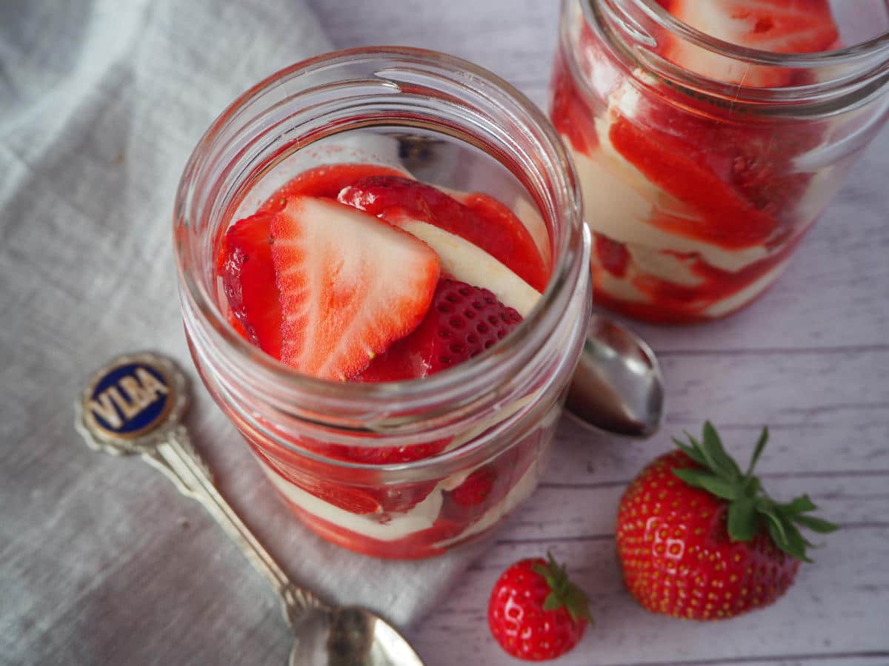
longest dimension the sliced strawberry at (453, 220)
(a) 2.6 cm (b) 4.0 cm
b
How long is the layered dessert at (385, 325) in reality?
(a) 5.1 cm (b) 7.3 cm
b
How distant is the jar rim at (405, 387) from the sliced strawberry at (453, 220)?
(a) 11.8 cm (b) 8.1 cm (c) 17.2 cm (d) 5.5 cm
d
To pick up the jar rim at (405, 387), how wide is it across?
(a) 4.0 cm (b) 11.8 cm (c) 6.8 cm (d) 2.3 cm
c
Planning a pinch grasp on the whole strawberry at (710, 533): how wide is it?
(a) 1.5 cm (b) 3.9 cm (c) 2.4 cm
b
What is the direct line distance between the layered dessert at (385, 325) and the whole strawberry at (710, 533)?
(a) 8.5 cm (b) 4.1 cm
a
